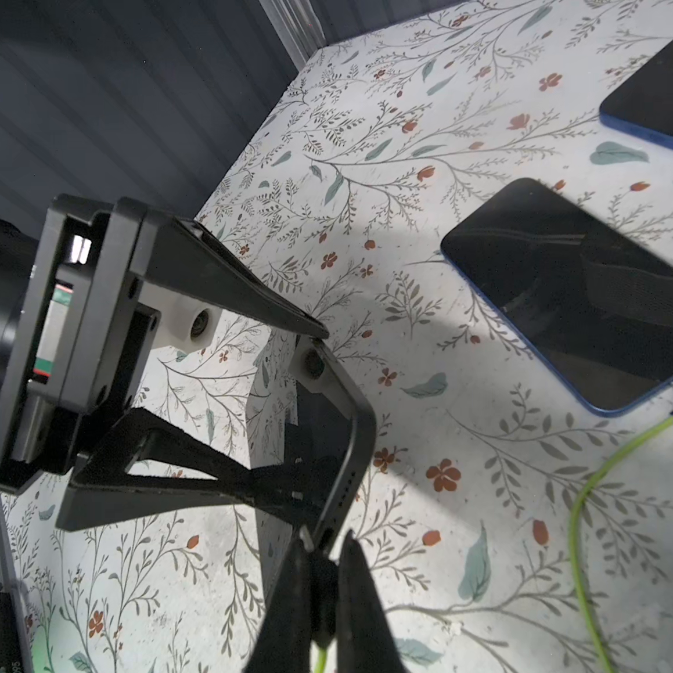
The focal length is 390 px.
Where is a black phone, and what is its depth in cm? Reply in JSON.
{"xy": [619, 323], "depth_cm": 19.1}
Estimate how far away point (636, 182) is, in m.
0.229
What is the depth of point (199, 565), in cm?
25.6
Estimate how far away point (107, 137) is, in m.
0.502
